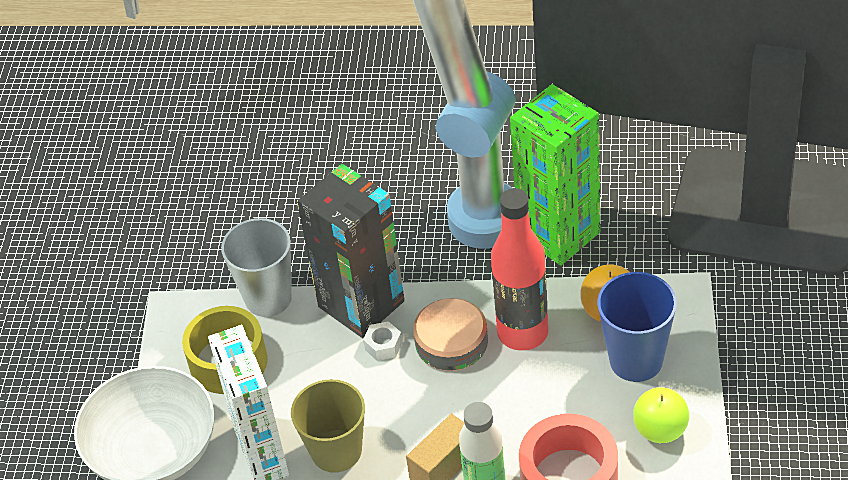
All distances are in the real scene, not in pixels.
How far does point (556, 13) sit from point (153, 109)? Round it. 0.6 meters.
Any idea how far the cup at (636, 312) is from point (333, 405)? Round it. 0.4 meters.
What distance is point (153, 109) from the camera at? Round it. 2.4 meters.
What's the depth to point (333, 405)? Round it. 2.0 meters.
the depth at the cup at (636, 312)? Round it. 2.1 meters.
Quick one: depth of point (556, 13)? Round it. 2.1 meters.
